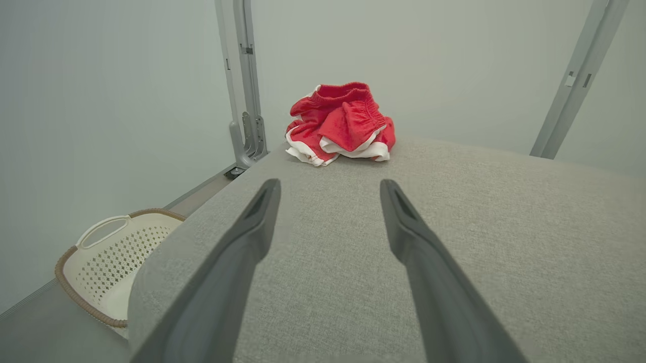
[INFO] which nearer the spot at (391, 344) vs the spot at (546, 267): The spot at (391, 344).
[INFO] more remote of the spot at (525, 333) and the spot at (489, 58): The spot at (489, 58).
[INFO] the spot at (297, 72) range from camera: 81cm.
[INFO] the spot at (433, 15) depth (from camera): 62cm.
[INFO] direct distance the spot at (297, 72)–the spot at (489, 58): 55cm.
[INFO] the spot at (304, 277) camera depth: 23cm.
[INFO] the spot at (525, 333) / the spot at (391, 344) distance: 11cm.
